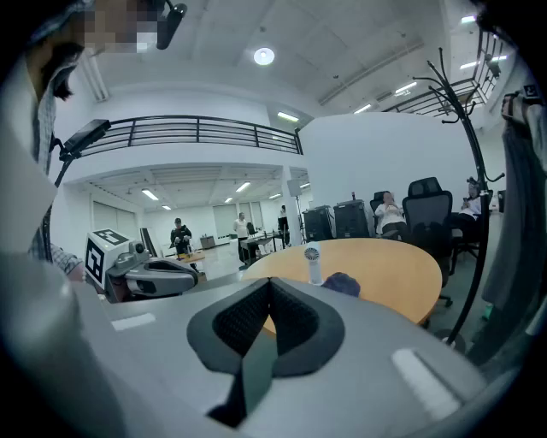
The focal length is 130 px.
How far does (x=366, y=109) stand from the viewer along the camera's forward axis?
3.762 meters

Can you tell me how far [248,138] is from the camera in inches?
110.08

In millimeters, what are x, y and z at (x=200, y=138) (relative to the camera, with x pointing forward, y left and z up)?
(2207, 1478, 1572)

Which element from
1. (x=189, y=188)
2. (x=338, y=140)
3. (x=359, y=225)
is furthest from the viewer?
(x=189, y=188)

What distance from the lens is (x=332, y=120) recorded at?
2517 mm

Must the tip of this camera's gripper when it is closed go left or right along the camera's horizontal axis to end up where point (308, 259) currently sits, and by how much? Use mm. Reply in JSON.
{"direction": "right", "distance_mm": 132}

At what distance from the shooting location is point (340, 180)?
8.749 ft

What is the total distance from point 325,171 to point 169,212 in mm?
6270

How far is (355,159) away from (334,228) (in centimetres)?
156.4

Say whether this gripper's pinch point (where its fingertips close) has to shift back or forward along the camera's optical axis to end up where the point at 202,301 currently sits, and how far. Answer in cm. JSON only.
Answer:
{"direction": "back", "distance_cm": 4.8}

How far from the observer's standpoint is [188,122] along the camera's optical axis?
79.74 inches

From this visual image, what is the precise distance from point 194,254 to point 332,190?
3.417 m

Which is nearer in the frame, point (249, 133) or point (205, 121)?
point (205, 121)

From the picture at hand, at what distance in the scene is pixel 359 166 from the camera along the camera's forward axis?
2273 mm

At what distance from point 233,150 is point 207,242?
4599 mm

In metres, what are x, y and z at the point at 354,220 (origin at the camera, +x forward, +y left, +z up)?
(2.034, -1.432, -0.096)

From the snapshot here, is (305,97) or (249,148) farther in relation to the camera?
(305,97)

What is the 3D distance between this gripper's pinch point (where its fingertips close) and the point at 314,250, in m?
0.344

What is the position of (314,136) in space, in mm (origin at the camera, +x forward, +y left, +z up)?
(3036, -1107, 2092)

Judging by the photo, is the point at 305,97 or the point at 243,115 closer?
the point at 243,115

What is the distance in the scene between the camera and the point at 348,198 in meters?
2.561

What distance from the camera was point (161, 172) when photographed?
225.0 cm

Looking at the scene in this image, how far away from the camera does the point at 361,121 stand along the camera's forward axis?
2007mm

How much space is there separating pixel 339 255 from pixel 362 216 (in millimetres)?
1859

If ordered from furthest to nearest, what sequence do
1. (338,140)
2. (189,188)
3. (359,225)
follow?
(189,188) > (338,140) > (359,225)

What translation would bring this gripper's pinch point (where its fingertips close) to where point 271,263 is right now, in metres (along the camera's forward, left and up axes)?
(0.664, 0.001, -0.253)

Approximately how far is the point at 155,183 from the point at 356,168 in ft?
15.467
